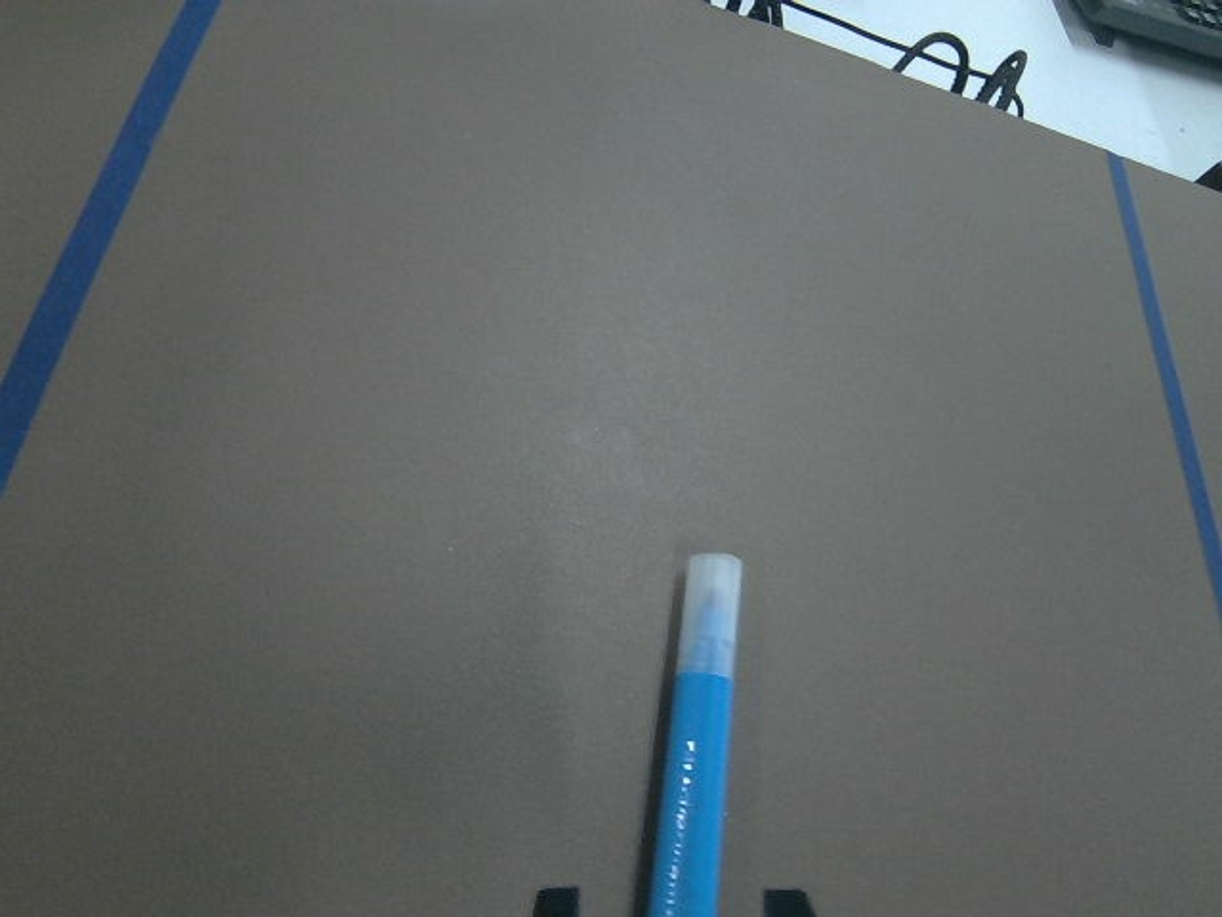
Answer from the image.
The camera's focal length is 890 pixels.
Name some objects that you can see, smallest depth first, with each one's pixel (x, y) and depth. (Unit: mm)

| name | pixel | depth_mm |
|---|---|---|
| blue marker | [686, 870] | 215 |
| black cable | [1003, 83] | 491 |

